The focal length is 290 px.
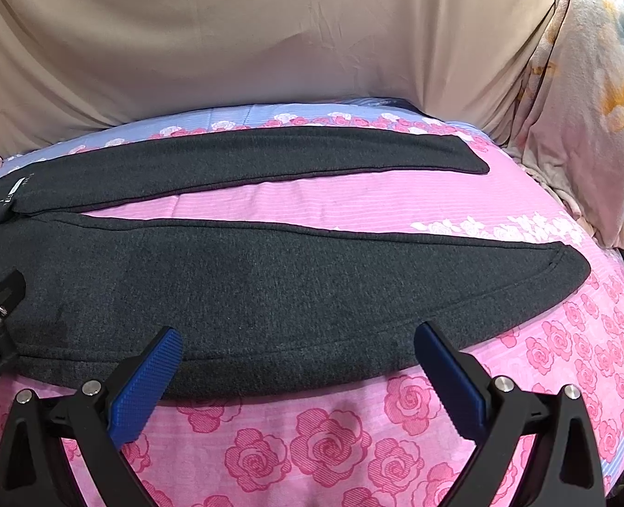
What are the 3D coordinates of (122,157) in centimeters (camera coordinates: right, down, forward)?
(-25.5, -12.9, 30.5)

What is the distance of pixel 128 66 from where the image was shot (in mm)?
334

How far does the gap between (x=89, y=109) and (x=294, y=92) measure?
1.420 feet

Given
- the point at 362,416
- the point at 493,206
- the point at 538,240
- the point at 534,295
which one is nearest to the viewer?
the point at 362,416

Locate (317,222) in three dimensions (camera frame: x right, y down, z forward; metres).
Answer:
(0.005, -0.025, 0.231)

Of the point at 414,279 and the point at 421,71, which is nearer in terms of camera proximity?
the point at 414,279

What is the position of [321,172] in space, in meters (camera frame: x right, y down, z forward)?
(0.011, -0.084, 0.287)

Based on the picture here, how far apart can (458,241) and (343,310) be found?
0.425 ft

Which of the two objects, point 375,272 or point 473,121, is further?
point 473,121

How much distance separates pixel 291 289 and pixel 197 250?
0.257ft

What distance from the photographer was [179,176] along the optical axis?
0.27 metres

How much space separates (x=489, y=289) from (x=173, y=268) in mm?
237

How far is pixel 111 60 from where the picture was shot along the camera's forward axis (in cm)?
31.3

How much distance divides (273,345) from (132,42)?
50.0 centimetres

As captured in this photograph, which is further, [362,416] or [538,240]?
[538,240]

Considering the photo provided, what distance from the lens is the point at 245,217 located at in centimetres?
22.9

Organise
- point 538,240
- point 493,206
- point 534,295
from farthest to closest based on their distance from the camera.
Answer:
point 493,206 → point 538,240 → point 534,295

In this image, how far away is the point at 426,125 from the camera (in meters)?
0.47

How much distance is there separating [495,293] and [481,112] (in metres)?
0.50

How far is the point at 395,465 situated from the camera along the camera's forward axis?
119mm

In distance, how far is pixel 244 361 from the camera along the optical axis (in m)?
0.15

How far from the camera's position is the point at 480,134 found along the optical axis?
0.50 metres

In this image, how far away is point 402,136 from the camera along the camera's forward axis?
0.38 metres
